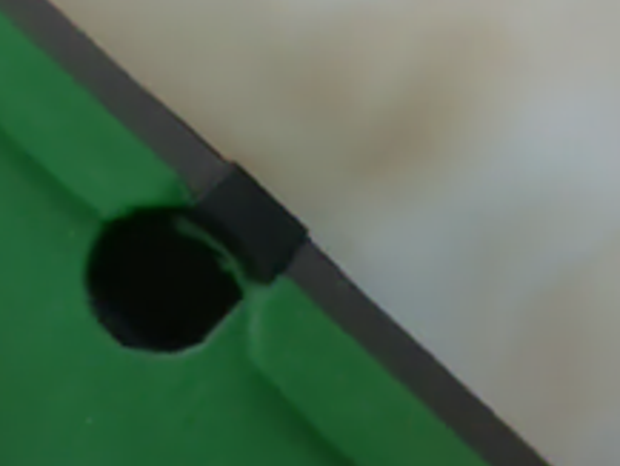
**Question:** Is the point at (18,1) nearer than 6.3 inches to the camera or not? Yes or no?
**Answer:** no

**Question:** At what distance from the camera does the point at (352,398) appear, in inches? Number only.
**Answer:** 11.3

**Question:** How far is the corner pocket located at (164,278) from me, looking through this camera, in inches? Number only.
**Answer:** 12.2

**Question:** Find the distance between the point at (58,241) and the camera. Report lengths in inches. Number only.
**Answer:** 11.5

